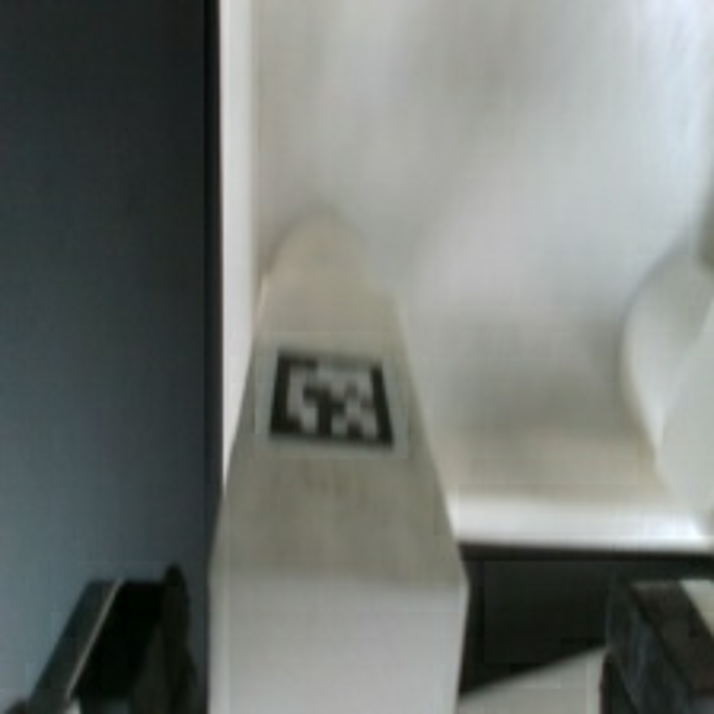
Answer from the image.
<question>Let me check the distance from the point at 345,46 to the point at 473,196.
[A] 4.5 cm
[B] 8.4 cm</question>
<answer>[A]</answer>
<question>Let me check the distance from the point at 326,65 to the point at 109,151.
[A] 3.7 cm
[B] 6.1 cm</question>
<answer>[B]</answer>
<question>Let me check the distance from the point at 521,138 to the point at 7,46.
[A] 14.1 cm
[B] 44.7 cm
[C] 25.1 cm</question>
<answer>[A]</answer>
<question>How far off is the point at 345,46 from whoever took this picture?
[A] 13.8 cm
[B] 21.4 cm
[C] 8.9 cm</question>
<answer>[A]</answer>
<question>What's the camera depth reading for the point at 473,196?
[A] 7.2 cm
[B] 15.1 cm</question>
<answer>[B]</answer>
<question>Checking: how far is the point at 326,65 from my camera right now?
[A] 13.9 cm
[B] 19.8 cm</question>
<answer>[A]</answer>
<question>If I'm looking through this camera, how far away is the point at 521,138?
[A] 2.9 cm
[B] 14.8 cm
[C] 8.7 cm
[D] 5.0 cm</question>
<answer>[B]</answer>
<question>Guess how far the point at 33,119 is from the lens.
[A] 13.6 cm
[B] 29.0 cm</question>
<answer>[A]</answer>
